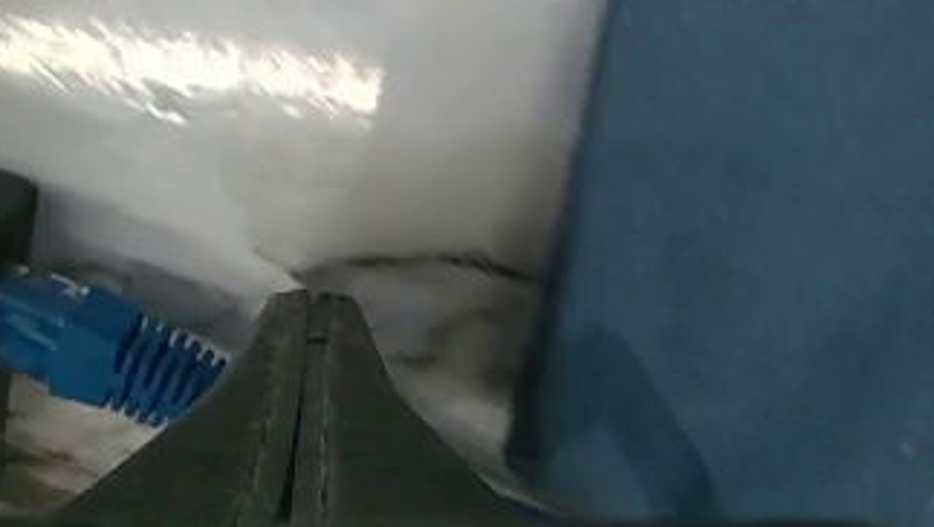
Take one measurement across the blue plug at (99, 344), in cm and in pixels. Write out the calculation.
Actual size ~ 1.4 cm
Endpoints: (81, 400), (116, 293)
Size in pixels = sqrt((116 - 81)**2 + (400 - 293)**2) = 113 px
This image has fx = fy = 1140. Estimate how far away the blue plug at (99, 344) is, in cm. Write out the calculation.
Distance = focal length * actual size / size in pixels = 1140 * 1.4 / 113 = 14.1 cm
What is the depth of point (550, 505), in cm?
13.7
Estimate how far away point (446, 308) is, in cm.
14.7
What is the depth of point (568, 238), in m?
0.131
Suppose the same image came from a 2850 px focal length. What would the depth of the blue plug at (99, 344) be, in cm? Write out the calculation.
Distance = focal length * actual size / size in pixels = 2850 * 1.4 / 113 = 35.3 cm
